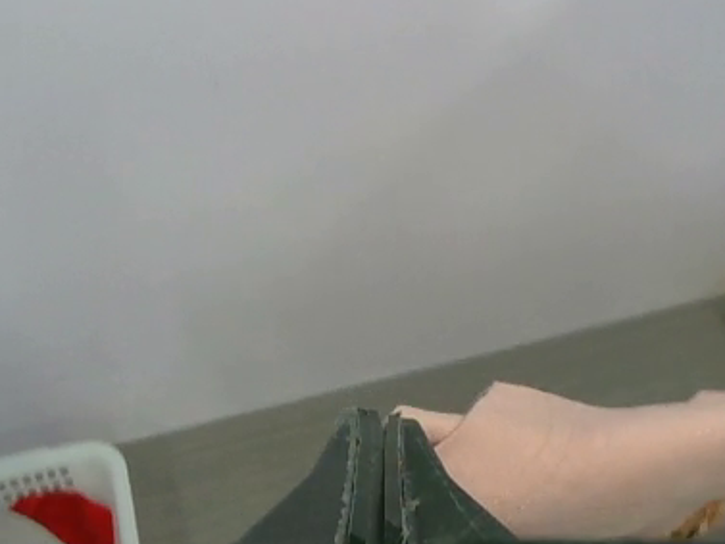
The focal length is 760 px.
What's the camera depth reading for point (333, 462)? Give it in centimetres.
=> ~11 cm.
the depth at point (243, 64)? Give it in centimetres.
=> ~57 cm.
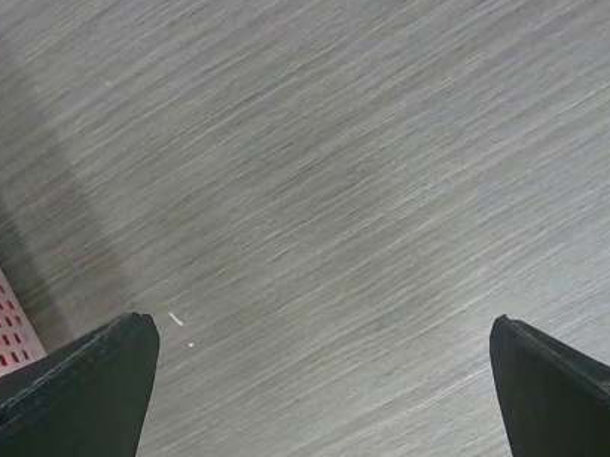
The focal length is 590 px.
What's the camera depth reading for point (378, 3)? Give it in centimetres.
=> ~33 cm.
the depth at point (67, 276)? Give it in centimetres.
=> ~36 cm.
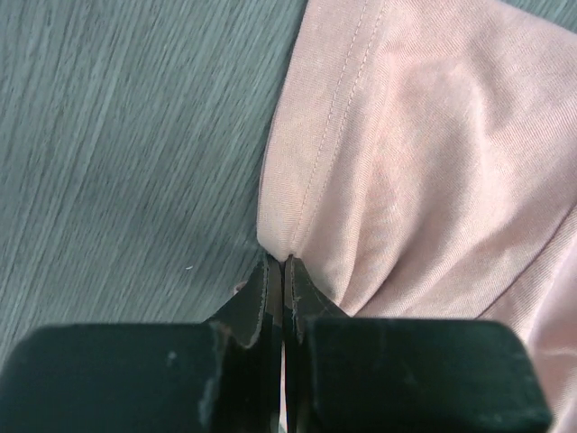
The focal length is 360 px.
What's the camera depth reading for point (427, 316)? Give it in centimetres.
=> ~16 cm.
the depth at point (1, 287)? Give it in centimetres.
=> ~15 cm.
